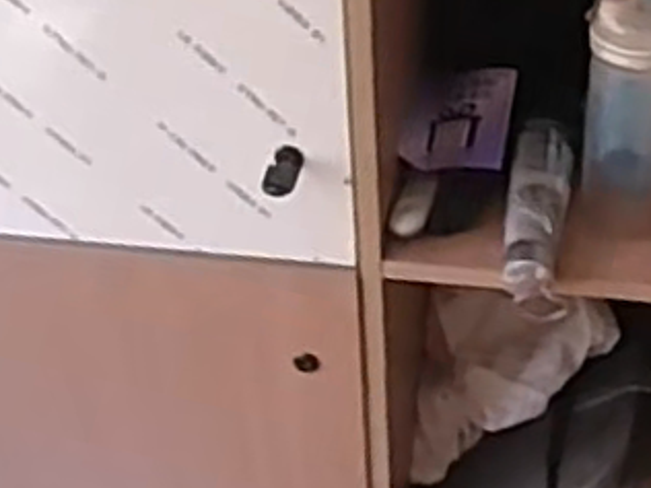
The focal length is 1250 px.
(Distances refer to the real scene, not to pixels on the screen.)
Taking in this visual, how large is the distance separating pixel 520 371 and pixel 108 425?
408 mm

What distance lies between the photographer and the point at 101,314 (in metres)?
1.137

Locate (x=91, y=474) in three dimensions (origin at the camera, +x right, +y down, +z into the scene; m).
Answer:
(-0.235, 0.233, 1.259)

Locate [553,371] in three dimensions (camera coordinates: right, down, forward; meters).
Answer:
(0.228, 0.128, 1.248)

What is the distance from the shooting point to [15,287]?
1.117 metres

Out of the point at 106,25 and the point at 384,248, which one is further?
the point at 384,248

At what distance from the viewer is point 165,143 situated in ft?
3.143

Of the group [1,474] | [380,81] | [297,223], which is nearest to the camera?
[380,81]

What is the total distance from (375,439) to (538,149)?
29.7 centimetres

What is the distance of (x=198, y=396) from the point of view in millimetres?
1194

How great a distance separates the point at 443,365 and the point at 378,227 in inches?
14.54

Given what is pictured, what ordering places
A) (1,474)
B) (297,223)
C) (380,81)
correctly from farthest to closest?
1. (1,474)
2. (297,223)
3. (380,81)

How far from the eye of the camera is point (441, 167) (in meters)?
1.029

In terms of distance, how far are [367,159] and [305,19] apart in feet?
0.406

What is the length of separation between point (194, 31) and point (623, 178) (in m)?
0.353

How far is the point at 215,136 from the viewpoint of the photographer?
0.943m

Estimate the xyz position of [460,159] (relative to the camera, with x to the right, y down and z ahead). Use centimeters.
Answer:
(11.0, -6.9, 102.5)

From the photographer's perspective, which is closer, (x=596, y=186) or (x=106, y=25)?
(x=106, y=25)

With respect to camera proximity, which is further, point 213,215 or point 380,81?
point 213,215

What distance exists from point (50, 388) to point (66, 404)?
0.025 m

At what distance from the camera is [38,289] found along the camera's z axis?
1114 millimetres

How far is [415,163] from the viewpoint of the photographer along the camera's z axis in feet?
3.403

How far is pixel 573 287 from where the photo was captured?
1.012 metres
